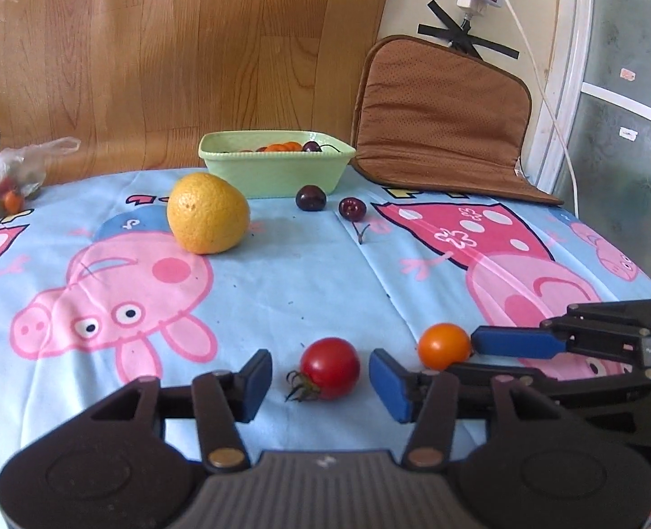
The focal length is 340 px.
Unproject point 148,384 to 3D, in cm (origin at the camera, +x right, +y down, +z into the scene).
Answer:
(-5.3, 3.5, 8.5)

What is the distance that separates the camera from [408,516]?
4.2 centimetres

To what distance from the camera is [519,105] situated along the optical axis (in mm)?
538

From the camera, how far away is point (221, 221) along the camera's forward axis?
225 millimetres

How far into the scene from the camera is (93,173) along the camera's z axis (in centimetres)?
41.0

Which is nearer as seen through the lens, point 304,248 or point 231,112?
point 304,248

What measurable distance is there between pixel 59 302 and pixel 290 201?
24.1 cm

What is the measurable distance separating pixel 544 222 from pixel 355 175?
27.7cm

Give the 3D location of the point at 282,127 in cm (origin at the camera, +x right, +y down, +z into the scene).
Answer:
(-6.8, -21.6, 49.9)

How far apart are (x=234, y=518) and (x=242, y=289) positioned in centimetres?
18.5

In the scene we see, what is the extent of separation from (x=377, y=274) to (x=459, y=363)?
4.11 inches

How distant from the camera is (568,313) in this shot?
0.542 ft

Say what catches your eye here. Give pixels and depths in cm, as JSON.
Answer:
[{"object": "pale-green rectangular bowl", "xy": [272, 167], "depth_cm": 32.4}]

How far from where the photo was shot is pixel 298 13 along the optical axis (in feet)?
1.244

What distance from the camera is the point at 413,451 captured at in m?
0.059

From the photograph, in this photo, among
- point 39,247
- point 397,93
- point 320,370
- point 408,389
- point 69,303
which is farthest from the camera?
point 397,93

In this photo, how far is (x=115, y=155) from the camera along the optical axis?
42.9 centimetres
